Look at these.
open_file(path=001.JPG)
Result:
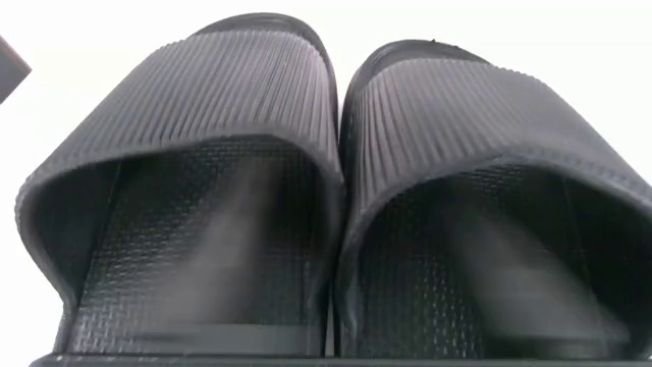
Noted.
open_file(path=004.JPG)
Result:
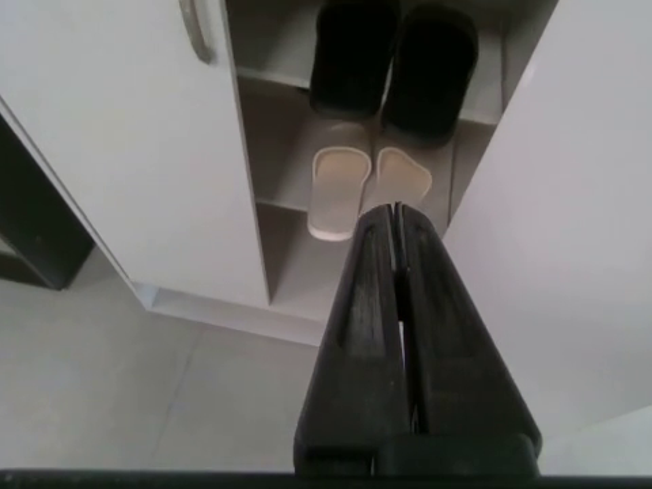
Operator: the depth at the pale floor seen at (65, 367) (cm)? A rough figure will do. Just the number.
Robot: 91
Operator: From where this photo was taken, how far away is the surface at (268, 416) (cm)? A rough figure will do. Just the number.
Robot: 85
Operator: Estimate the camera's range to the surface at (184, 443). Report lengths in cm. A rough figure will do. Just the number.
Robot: 84
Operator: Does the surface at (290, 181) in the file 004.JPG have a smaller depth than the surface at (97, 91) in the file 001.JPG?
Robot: no
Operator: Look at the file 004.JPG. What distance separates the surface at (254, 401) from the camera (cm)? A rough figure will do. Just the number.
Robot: 87
